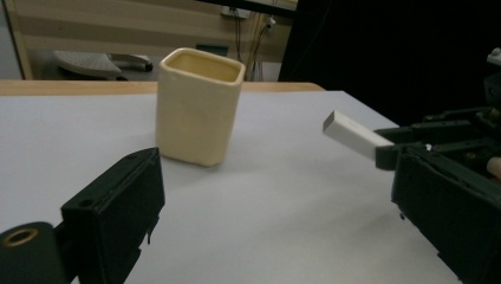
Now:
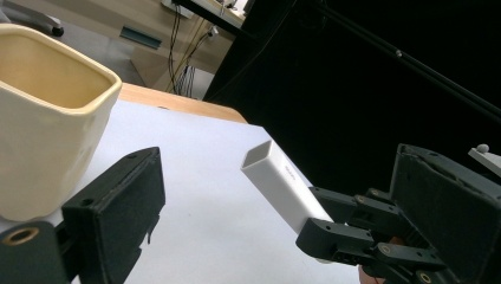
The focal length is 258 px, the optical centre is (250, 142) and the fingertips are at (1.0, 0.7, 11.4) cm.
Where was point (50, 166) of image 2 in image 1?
[223, 124]
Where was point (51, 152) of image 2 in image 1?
[223, 113]
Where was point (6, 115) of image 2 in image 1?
[201, 93]
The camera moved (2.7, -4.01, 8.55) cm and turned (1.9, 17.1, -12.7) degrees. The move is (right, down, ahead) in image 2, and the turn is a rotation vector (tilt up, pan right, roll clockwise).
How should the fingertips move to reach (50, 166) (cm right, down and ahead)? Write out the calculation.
In image 1: (223, 124)
Lens distortion: small
Corrected for the turn = (223, 124) rotated by (-1.9, -17.1, 12.7) degrees = (145, 117)
Disparity in x = 145 - 50 = 95 px
Pixels from centre = 145 - 250 = -105 px
Depth = (focal length · move right - pixels from centre · move ahead) / disparity = (258 · 2.7 - (-105) · 8.55) / 95 = (696.6 - (-897.75)) / 95 = 1594.35 / 95 = 16.8 cm
Right of the camera ≈ -13.3 cm
Down from the camera ≈ 1.6 cm
Offset = (right, down, depth) - fingertips = (-13.3, 1.6, 16.8) - (1.0, 0.7, 11.4) = (-14.3, 0.9, 5.4) cm
Would the fingertips close on that exact spot? no
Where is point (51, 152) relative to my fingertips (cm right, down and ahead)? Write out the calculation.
In image 1: (223, 113)
Lens distortion: small
Corrected for the turn = (223, 113) rotated by (-1.9, -17.1, 12.7) degrees = (148, 105)
Disparity in x = 148 - 51 = 97 px
Pixels from centre = 148 - 250 = -102 px
Depth = (focal length · move right - pixels from centre · move ahead) / disparity = (258 · 2.7 - (-102) · 8.55) / 97 = (696.6 - (-872.1)) / 97 = 1568.7 / 97 = 16.2 cm
Right of the camera ≈ -12.7 cm
Down from the camera ≈ 0.6 cm
Offset = (right, down, depth) - fingertips = (-12.7, 0.6, 16.2) - (1.0, 0.7, 11.4) = (-13.7, -0.1, 4.8) cm
Would the fingertips close on that exact spot? no
